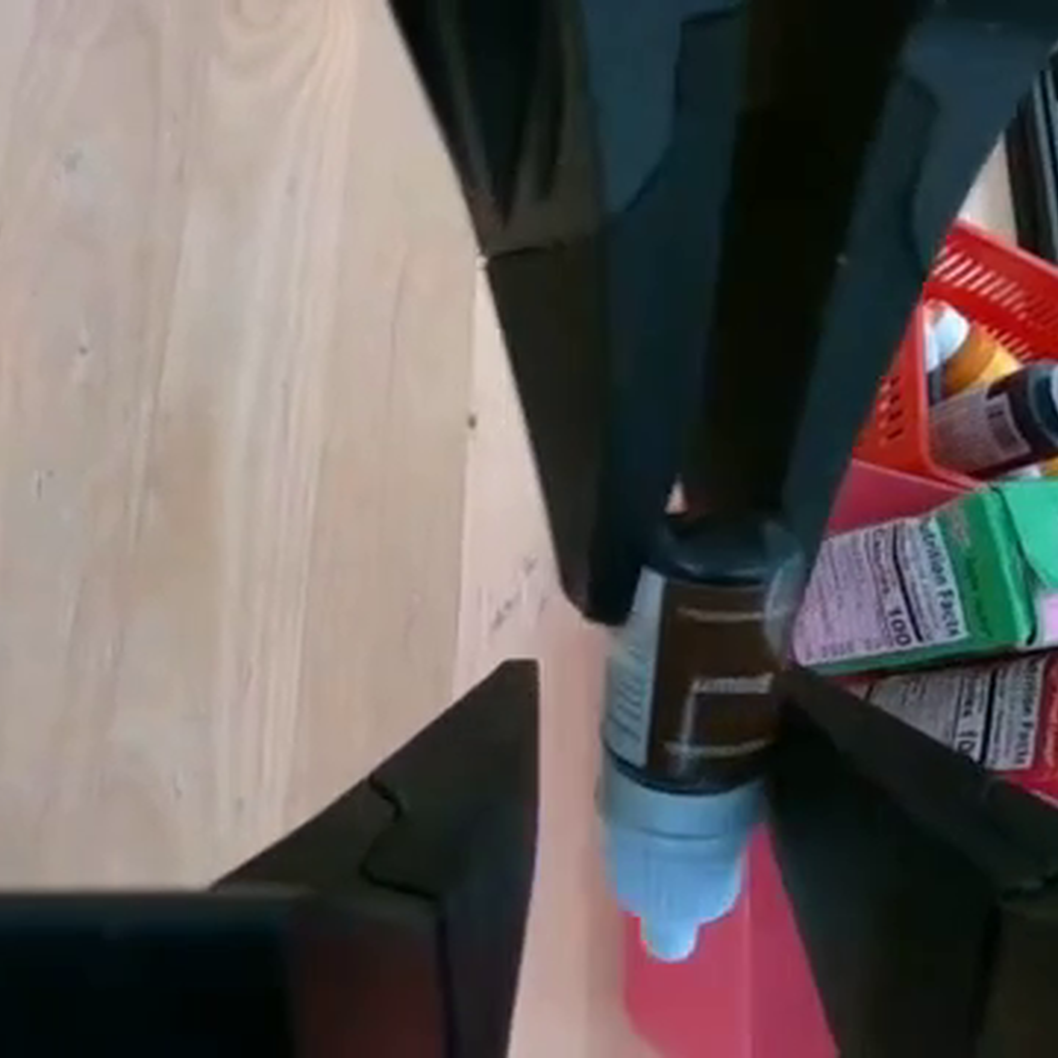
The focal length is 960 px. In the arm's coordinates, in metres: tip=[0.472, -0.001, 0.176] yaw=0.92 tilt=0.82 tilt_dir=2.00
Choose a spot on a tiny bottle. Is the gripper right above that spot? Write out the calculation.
Tiny bottle: at (689, 700)
Going straight down, the gripper lands at: (643, 695)
Error right in the image ≈ -0.008 m, ignoring height (the point only appears right of the landing spot because of the viewpoint)
Error up in the image ≈ -0.005 m
Image right, in the arm's axes = (cos(yaw), sin(yaw)) = (cos(0.92), sin(0.92)) = (0.606, 0.796)
Image up, in the arm's axes = (-sin(yaw), cos(yaw)) = (-0.796, 0.606)
Move = error right · image right + error up · image up = -0.008 · (0.606, 0.796) + (-0.005) · (-0.796, 0.606) = (-0.001, -0.009) m
Goal = tip + move = (0.472, -0.001) + (-0.001, -0.009) = (0.471, -0.010) m
Length of the move = √((-0.001)² + (-0.009)²) = 0.009 m
Lined up (within 0.02 m)? 0.009 < 0.02, so yes
